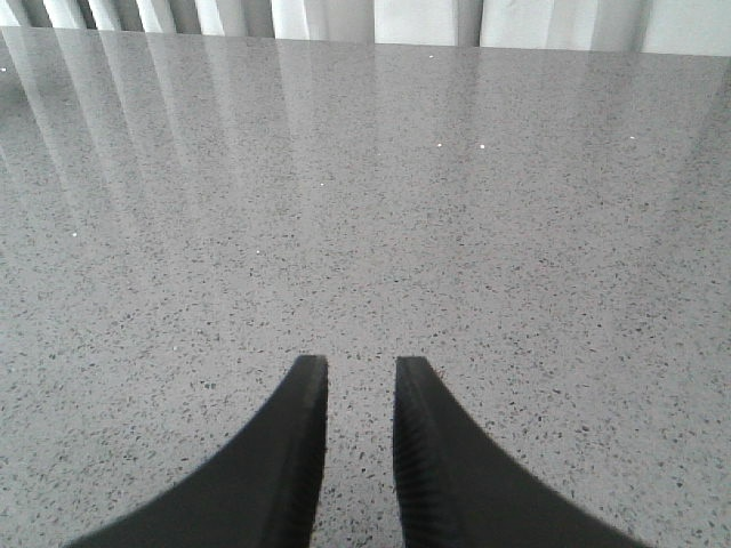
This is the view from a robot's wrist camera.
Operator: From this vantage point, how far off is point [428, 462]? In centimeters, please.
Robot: 9.1 centimeters
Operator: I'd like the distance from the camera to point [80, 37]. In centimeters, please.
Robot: 72.9 centimeters
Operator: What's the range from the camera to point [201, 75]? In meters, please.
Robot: 0.617 meters
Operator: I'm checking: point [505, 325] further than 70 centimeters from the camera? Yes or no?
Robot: no
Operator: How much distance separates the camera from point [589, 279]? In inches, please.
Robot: 14.0 inches
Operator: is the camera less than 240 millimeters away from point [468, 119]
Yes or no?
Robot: no
